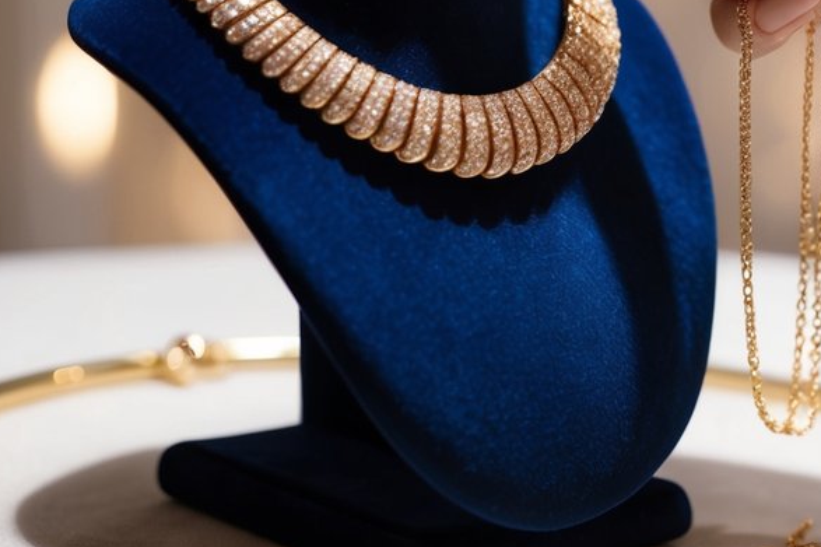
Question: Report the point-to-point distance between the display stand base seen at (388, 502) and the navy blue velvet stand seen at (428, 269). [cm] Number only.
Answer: 5.8

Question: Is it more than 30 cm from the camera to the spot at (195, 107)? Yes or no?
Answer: Yes.

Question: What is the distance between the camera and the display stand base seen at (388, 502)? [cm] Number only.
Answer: 57.9

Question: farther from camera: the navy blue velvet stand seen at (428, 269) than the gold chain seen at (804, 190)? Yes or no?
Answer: No.

